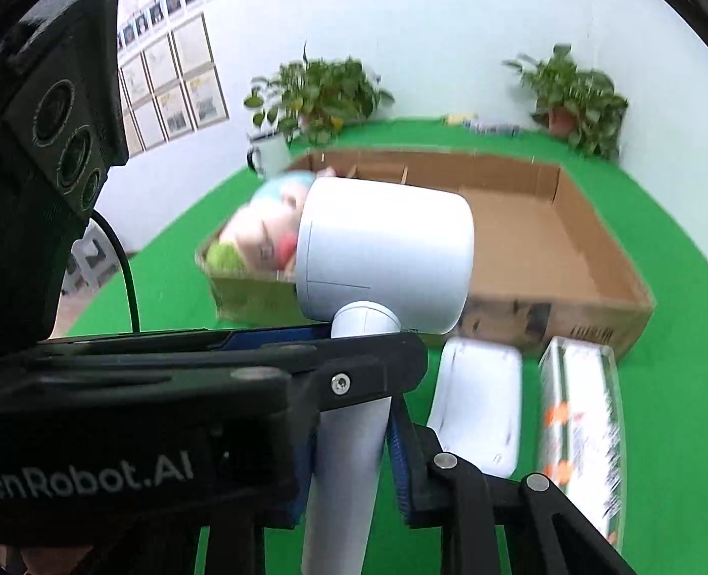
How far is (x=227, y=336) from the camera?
0.345ft

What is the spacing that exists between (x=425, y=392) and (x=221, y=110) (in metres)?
1.635

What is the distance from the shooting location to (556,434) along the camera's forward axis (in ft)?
0.528

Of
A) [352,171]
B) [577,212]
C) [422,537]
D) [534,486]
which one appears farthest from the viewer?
[352,171]

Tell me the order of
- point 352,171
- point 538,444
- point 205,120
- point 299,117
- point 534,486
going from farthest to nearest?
point 205,120 → point 299,117 → point 352,171 → point 538,444 → point 534,486

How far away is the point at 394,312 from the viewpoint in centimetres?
10.5

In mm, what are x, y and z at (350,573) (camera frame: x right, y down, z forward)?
(-1, 113, 84)

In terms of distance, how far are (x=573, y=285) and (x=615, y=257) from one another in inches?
2.58

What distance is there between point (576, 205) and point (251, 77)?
142.4cm

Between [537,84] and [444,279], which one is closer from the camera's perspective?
[444,279]

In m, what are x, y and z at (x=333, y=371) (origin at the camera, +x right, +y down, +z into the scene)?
(-0.005, 0.021, 0.075)

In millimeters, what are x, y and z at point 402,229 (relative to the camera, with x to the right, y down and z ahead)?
(16, -19, 99)

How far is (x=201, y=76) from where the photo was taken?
46.45 inches

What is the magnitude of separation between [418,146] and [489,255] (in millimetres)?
557

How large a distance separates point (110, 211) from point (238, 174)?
2.069 metres

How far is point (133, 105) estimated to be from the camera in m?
1.323

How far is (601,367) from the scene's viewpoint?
0.188 m

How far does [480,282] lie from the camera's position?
0.326m

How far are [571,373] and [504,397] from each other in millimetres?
61

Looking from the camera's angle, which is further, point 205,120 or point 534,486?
point 205,120

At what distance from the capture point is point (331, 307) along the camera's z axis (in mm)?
106

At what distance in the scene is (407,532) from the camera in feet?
0.520
